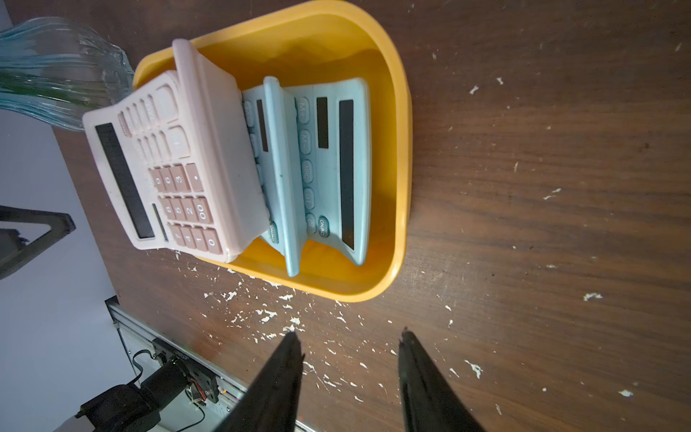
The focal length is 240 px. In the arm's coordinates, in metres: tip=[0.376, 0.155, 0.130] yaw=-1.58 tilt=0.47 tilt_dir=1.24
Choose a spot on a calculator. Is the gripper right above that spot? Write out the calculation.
Calculator: pixel (169, 141)
Where the gripper would land: (388, 275)
Gap right in the picture ≈ -0.137 m
Gap up in the picture ≈ 0.068 m
Picture right, in the arm's axes = (cos(yaw), sin(yaw)) = (cos(-1.58), sin(-1.58)) = (-0.009, -1.000)
Picture up, in the arm's axes = (-sin(yaw), cos(yaw)) = (1.000, -0.009)
Move = gap right × picture right + gap up × picture up = -0.137 × (-0.009, -1.000) + 0.068 × (1.000, -0.009) = (0.069, 0.136) m
Target = tip + move = (0.376, 0.155) + (0.069, 0.136) = (0.445, 0.291) m
Distance to move = √(0.069² + 0.136²) = 0.153 m
Lined up (within 0.02 m)? 0.153 ≥ 0.02, so no
